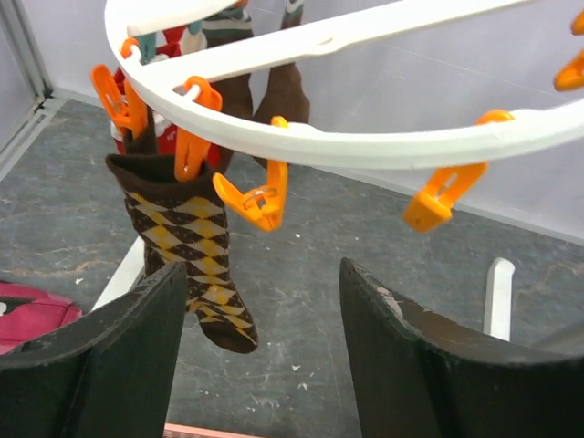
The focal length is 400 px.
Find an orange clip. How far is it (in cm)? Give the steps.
Location: (259, 213)
Edges: (216, 190), (285, 197)
Apparent size = √((285 − 216)² + (197 − 190)²) = 69 px
Actual size ≈ 3.3 cm
Depth = focal length × actual size / apparent size = 400 × 3.3 / 69 = 19.1 cm
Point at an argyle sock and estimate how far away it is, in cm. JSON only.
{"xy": [176, 209], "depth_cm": 26.4}
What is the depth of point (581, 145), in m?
0.590
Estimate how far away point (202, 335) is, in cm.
52.3
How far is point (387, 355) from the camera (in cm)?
8.9
